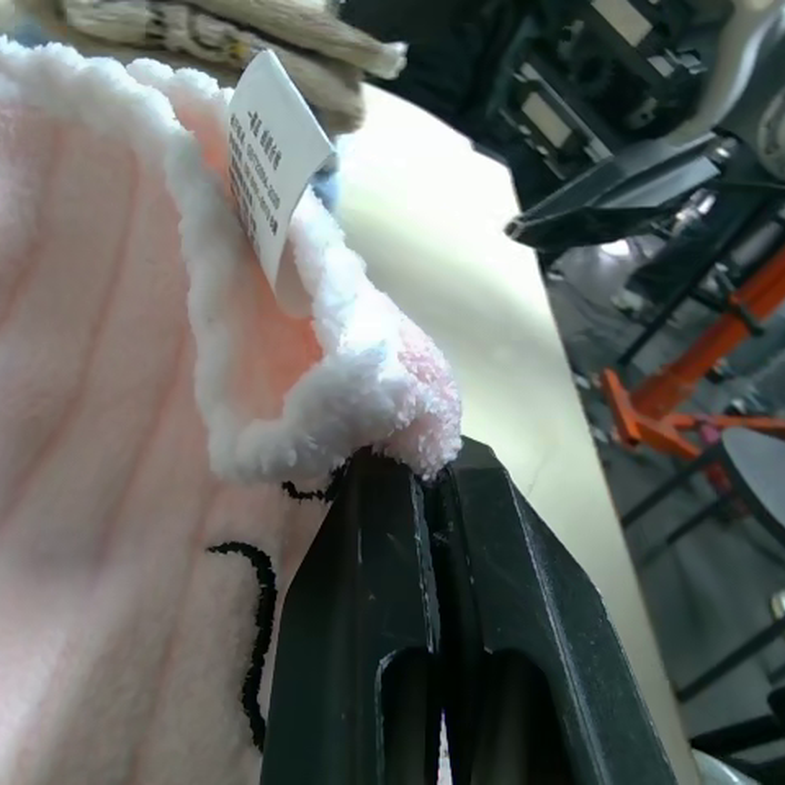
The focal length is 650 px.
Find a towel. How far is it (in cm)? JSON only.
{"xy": [90, 434], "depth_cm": 10.6}
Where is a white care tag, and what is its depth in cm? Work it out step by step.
Position in the image: (280, 146)
Opposite edges: (281, 64), (281, 305)
Size in the image = 305 - 64 = 241 px
Physical size ≈ 3.0 cm
Depth = focal length × physical size / size in the image = 650 × 3.0 / 241 = 8.1 cm
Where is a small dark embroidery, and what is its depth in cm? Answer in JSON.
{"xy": [265, 576], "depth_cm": 8.1}
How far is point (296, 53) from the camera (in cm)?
28.7
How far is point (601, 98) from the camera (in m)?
0.19
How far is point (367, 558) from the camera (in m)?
0.06
